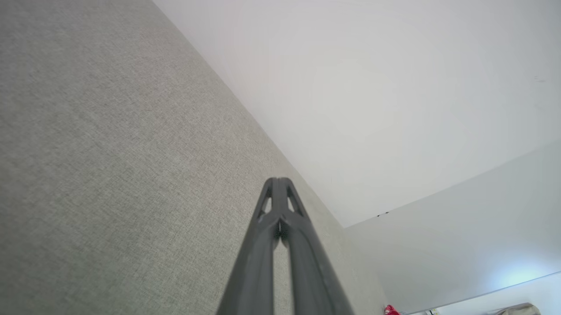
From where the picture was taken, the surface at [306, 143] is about 691mm away.
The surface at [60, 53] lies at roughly 176mm from the camera.
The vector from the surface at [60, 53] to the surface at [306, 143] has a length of 587mm.
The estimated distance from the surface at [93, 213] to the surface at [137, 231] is 32mm.
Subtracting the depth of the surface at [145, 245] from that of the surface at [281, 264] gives 115mm.
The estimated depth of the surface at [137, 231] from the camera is 164mm.
